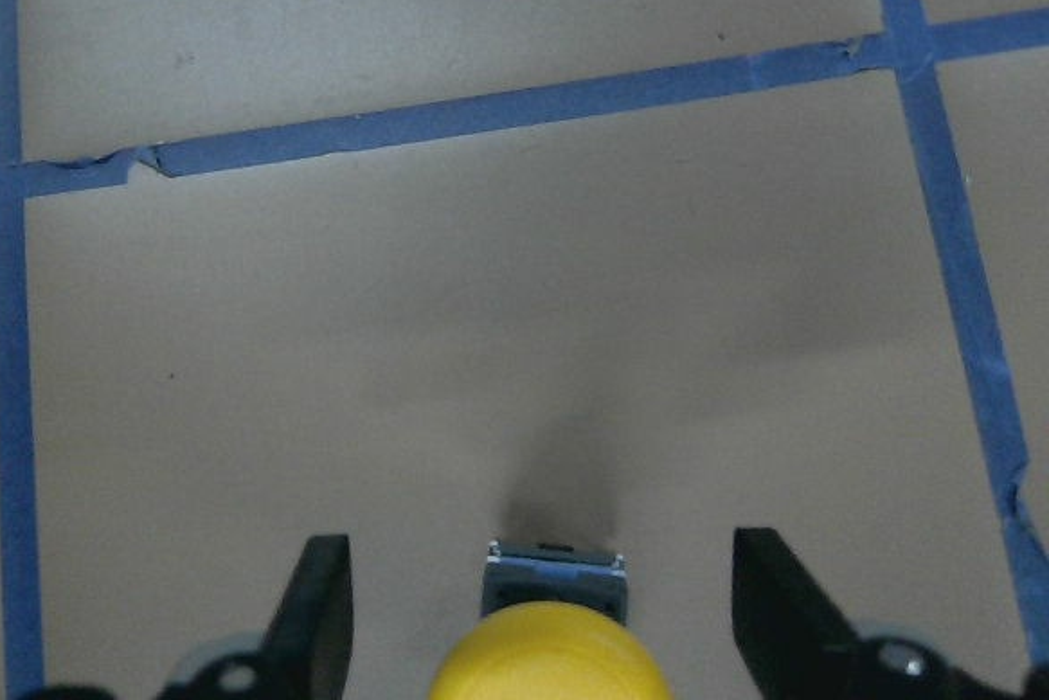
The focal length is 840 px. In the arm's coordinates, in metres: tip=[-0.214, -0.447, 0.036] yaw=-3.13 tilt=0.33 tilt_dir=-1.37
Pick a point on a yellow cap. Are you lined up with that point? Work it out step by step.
Yellow cap: pixel (549, 661)
Spot straight below the gripper: (538, 557)
Offset right in the image ≈ 0.001 m
Offset up in the image ≈ -0.010 m
Image right, in the arm's axes = (cos(yaw), sin(yaw)) = (cos(-3.13), sin(-3.13)) = (-1.000, -0.012)
Image up, in the arm's axes = (-sin(yaw), cos(yaw)) = (0.012, -1.000)
Move = offset right × image right + offset up × image up = 0.001 × (-1.000, -0.012) + (-0.010) × (0.012, -1.000) = (-0.001, 0.010) m
Goal = tip + move = (-0.214, -0.447) + (-0.001, 0.010) = (-0.215, -0.437) m
Length of the move = √((-0.001)² + 0.010²) = 0.010 m
Lined up (within 0.02 m)? 0.010 < 0.02, so yes
